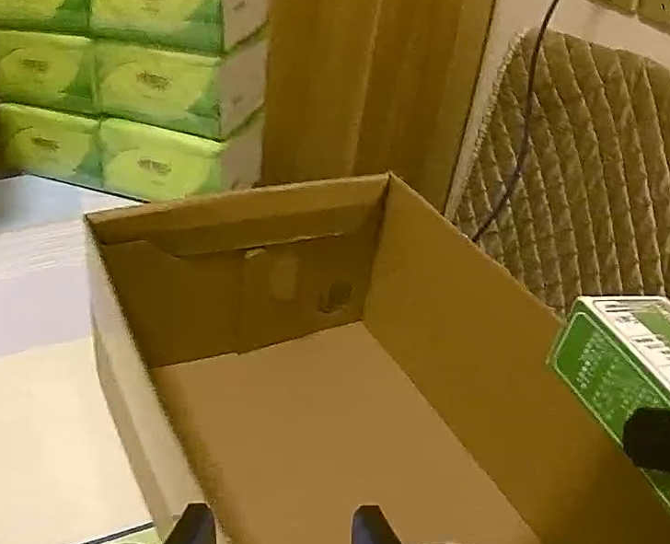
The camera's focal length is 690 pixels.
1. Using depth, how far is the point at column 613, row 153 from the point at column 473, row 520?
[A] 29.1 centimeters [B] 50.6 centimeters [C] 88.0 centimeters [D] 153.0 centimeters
[B] 50.6 centimeters
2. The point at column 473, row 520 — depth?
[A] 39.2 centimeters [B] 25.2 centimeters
[A] 39.2 centimeters
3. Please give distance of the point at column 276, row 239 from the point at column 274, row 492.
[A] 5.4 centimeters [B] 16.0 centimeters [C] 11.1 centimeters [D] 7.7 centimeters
[B] 16.0 centimeters
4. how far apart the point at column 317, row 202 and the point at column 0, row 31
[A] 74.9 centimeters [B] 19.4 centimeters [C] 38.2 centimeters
[C] 38.2 centimeters
